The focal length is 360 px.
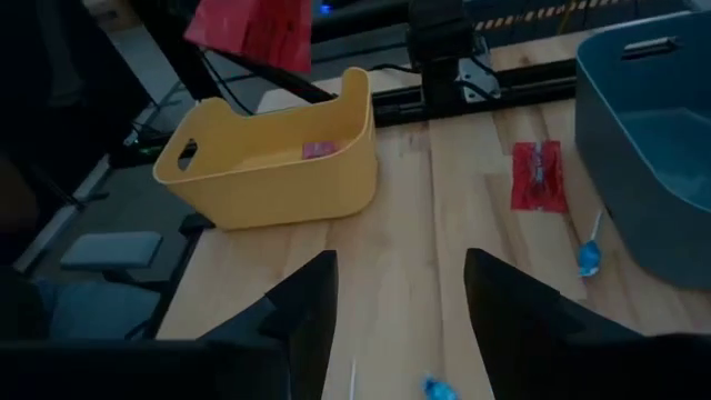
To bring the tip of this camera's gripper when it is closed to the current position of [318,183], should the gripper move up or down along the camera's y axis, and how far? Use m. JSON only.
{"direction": "up", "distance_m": 0.038}

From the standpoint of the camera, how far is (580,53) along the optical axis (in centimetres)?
38.7

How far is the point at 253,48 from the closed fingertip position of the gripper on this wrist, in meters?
0.096

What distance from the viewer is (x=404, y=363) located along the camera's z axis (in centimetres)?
33.4

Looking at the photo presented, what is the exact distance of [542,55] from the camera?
600mm

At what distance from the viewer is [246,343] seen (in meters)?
0.056

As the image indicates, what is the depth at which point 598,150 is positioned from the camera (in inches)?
14.57

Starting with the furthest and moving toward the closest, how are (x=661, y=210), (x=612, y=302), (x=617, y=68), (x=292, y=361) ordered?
(x=617, y=68)
(x=612, y=302)
(x=661, y=210)
(x=292, y=361)

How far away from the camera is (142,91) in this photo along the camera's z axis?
2783mm

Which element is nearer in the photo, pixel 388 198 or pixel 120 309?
pixel 388 198

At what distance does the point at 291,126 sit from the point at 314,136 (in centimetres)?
3.9

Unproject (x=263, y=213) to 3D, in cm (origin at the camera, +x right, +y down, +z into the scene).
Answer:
(-12.1, 1.6, 46.4)

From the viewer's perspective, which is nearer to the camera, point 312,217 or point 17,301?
point 312,217

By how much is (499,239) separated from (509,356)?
0.342m

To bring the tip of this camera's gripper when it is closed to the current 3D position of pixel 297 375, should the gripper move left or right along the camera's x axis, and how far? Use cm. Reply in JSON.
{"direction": "left", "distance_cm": 2.2}

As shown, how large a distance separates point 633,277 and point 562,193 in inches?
4.48

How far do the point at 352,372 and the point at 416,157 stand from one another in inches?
11.78

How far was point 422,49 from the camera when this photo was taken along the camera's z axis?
1.557 ft

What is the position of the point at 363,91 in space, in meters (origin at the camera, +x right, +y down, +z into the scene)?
(0.008, -0.148, 0.486)

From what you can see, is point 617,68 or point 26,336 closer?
point 617,68

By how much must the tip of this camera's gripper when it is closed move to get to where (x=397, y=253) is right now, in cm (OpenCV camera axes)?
(3.5, 4.2, 30.6)

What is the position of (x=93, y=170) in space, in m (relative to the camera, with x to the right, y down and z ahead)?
(-1.777, -0.206, 2.396)

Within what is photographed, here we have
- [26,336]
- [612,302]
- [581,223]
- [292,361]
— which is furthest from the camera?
[26,336]

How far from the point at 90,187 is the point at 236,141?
2.351 m

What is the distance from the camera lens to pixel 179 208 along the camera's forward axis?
1.960m

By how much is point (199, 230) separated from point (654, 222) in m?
0.531

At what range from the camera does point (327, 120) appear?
1.787 ft
